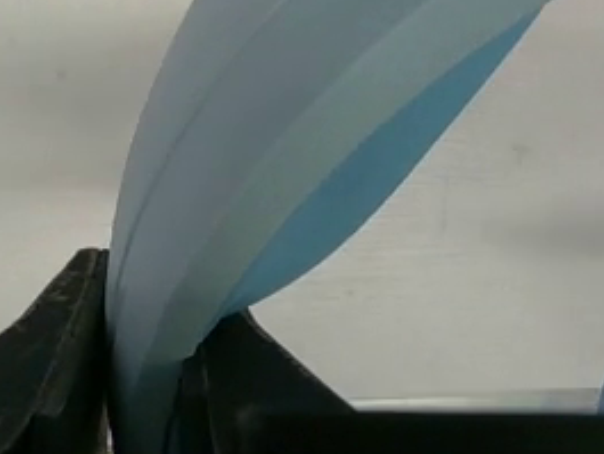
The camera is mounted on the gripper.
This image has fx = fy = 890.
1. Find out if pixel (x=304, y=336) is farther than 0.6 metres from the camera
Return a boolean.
False
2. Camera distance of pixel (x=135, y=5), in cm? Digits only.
35
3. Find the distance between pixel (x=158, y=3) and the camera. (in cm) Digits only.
36
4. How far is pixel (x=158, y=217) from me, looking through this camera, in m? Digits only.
0.10
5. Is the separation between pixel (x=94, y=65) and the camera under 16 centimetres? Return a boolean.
False
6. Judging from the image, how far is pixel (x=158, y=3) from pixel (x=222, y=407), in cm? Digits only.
30
